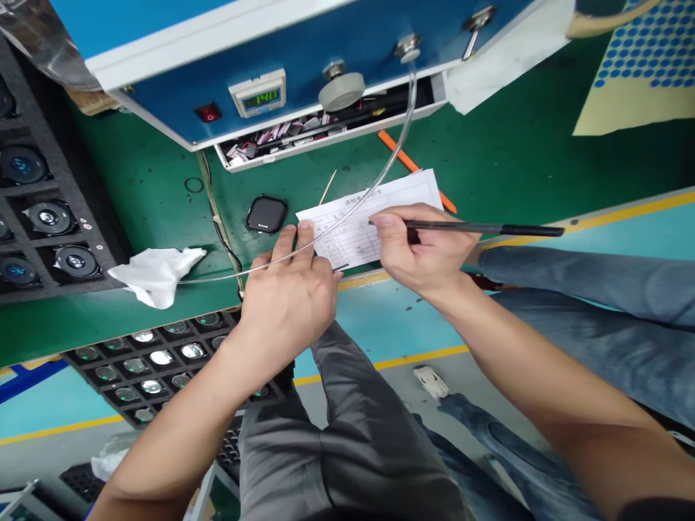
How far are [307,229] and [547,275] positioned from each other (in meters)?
0.774

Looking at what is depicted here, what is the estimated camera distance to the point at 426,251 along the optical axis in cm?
22.6

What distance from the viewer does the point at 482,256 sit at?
0.963 metres

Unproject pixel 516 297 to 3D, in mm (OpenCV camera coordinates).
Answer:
(568, 178, 1049)

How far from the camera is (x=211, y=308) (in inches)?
10.48

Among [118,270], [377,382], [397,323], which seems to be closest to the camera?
[118,270]

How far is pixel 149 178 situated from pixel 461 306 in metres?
0.367

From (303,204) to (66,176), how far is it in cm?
23.0

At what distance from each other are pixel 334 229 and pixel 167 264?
19.2cm

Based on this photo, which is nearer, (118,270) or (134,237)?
(118,270)

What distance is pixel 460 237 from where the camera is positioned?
0.216m

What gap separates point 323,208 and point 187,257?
0.163 m

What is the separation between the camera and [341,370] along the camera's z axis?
2.070ft

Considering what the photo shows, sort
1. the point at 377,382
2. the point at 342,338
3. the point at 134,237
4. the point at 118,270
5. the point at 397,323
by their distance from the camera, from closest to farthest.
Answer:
1. the point at 118,270
2. the point at 134,237
3. the point at 377,382
4. the point at 342,338
5. the point at 397,323

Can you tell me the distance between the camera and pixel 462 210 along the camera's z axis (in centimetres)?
29.5

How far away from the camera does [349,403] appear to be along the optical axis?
1.676 feet

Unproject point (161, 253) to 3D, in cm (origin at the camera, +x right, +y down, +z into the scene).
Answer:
(-21.1, -1.2, 22.1)

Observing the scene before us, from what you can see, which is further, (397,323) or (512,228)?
(397,323)

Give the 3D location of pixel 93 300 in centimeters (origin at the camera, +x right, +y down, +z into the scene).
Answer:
(-32.1, 6.9, 21.8)

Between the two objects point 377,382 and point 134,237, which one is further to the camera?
point 377,382

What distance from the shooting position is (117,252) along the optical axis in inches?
7.42

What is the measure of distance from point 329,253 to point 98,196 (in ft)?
0.853

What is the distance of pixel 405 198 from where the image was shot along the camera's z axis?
269 mm
